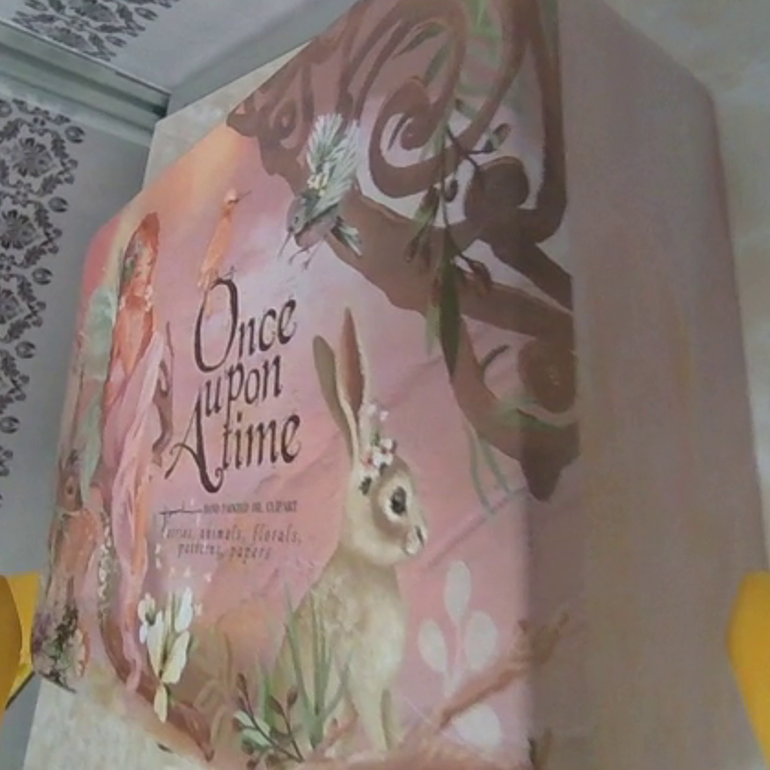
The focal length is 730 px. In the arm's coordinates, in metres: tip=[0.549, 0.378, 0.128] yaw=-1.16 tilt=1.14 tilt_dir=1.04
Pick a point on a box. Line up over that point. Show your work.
Box: at (408, 484)
Where the gripper would land: (497, 610)
Error right in the picture ≈ -0.019 m
Error up in the picture ≈ 0.021 m
Picture right, in the arm's axes = (cos(yaw), sin(yaw)) = (cos(-1.16), sin(-1.16)) = (0.399, -0.917)
Picture up, in the arm's axes = (-sin(yaw), cos(yaw)) = (0.917, 0.399)
Move = error right * picture right + error up * picture up = -0.019 * (0.399, -0.917) + 0.021 * (0.917, 0.399) = (0.012, 0.026) m
New position = tip + move = (0.549, 0.378) + (0.012, 0.026) = (0.561, 0.404) m
Length of the move = sqrt(0.012^2 + 0.026^2) = 0.029 m
Lined up already (within 0.02 m)? 0.029 >= 0.02, so no
